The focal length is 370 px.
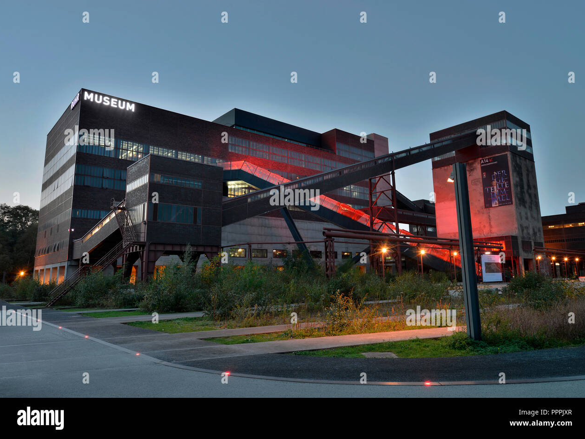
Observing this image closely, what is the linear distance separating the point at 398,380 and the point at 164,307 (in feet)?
55.5

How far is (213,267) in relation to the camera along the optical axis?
25.4 meters

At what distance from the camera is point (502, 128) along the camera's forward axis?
58626mm

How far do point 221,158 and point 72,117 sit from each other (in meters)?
21.6

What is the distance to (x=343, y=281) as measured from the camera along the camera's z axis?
1998 cm

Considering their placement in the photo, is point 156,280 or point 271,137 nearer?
point 156,280

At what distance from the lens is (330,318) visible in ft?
39.9

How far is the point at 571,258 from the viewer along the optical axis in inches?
2975

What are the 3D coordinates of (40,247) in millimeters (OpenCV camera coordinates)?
(-40791, 4566, 60700)

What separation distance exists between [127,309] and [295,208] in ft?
104

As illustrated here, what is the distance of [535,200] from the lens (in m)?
61.7

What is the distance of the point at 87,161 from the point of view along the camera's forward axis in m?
49.6

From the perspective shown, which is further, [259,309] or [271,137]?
[271,137]

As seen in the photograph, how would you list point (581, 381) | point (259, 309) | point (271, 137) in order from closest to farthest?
point (581, 381) < point (259, 309) < point (271, 137)

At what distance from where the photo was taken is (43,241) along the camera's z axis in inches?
2344

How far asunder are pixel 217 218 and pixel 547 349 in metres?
30.9

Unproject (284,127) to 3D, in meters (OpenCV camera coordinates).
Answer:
(-1.67, -19.52, 79.64)

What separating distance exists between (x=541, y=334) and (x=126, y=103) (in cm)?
5696

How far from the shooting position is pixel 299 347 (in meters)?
9.38

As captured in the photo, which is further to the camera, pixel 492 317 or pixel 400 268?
pixel 400 268

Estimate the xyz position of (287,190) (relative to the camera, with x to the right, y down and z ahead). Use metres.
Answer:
(-0.44, -2.73, 35.53)

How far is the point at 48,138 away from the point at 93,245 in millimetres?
37881

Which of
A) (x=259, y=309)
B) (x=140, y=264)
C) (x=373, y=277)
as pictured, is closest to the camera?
(x=259, y=309)
